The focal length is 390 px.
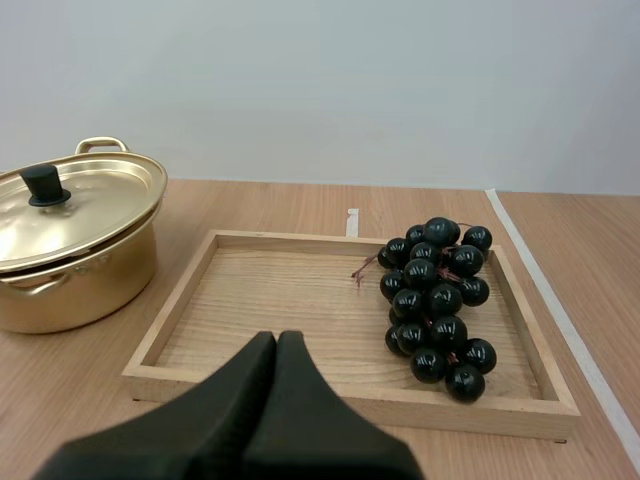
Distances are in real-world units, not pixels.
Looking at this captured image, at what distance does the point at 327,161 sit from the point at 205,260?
0.673 ft

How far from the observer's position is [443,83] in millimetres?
400

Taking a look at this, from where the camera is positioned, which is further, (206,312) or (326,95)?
(326,95)

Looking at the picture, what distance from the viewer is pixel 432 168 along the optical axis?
0.457 meters

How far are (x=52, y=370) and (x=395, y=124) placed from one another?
1.255 ft

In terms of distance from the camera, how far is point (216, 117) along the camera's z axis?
17.51 inches

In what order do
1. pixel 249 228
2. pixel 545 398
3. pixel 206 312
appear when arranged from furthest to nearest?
pixel 249 228 → pixel 206 312 → pixel 545 398

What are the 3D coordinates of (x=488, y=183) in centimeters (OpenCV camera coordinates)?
(19.8, -7.2, 46.2)

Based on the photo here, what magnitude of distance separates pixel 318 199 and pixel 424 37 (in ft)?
0.651

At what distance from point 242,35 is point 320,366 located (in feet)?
1.094

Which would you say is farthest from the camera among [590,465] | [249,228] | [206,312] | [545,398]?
[249,228]

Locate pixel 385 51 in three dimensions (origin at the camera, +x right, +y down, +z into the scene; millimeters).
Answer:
(63, -194, 388)

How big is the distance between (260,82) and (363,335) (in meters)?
0.295

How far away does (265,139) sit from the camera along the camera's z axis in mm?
455

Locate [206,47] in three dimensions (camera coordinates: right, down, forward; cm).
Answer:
(-12.1, -20.5, 40.1)

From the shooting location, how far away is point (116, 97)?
0.441m

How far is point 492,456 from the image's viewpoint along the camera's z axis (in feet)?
0.691

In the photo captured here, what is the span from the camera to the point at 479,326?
11.00 inches

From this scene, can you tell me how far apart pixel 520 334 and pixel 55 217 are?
34.0cm

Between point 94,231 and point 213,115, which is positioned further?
point 213,115

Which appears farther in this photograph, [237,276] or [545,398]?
[237,276]

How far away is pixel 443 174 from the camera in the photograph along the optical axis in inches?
18.14

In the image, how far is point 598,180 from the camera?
44.7 cm
